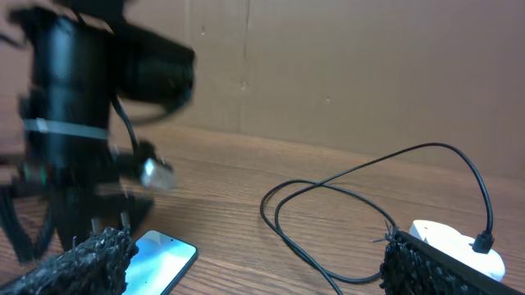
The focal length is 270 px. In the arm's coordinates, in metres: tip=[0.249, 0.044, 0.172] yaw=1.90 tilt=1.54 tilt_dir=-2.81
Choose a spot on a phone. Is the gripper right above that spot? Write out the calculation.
Phone: at (162, 260)
Spot straight below the gripper: below the image
Error right in the image ≈ -0.092 m
Error up in the image ≈ 0.135 m
Image right, in the arm's axes = (cos(yaw), sin(yaw)) = (cos(1.90), sin(1.90)) = (-0.323, 0.946)
Image up, in the arm's axes = (-sin(yaw), cos(yaw)) = (-0.946, -0.323)
Move = error right × image right + error up × image up = -0.092 × (-0.323, 0.946) + 0.135 × (-0.946, -0.323) = (-0.098, -0.131) m
Target = tip + move = (0.249, 0.044) + (-0.098, -0.131) = (0.151, -0.087) m
Length of the move = √((-0.098)² + (-0.131)²) = 0.164 m
Lined up (within 0.02 m)? 0.164 ≥ 0.02, so no
